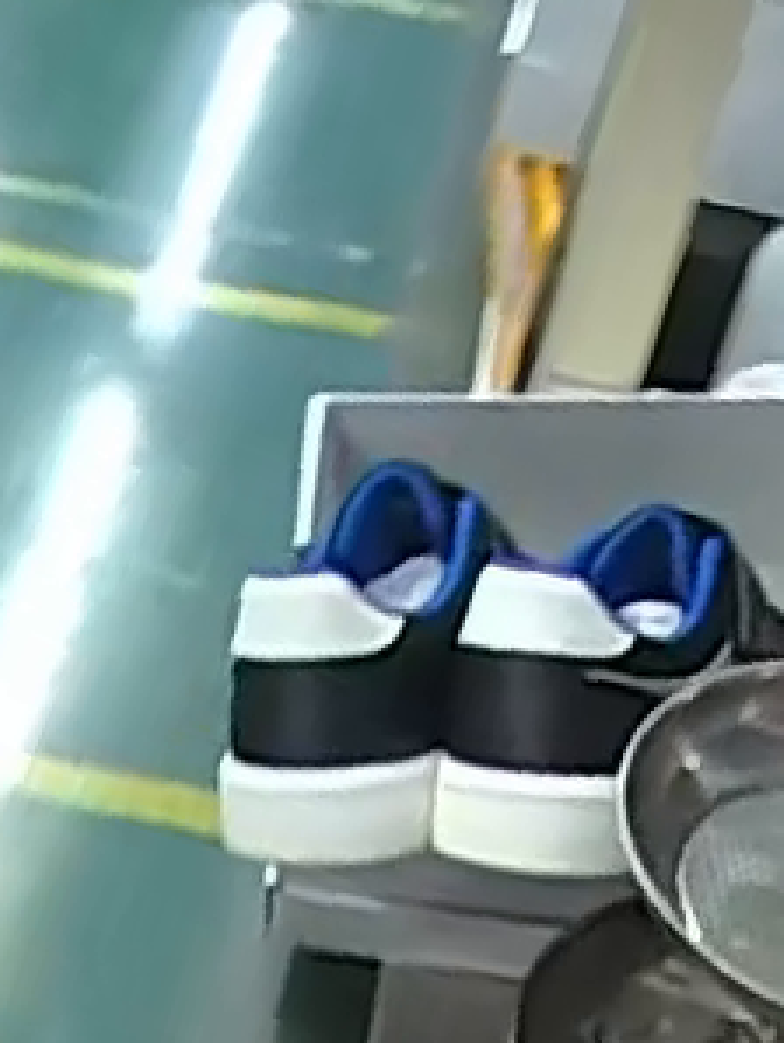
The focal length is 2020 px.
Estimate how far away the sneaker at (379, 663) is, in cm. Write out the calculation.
Opposite edges: (402, 459), (301, 866)
Actual size across the line of sight ≈ 13.5 cm
Size in pixels = sqrt((402 - 301)^2 + (866 - 459)^2) = 419 px
Distance = focal length * actual size / size in pixels = 2020 * 13.5 / 419 = 65.1 cm
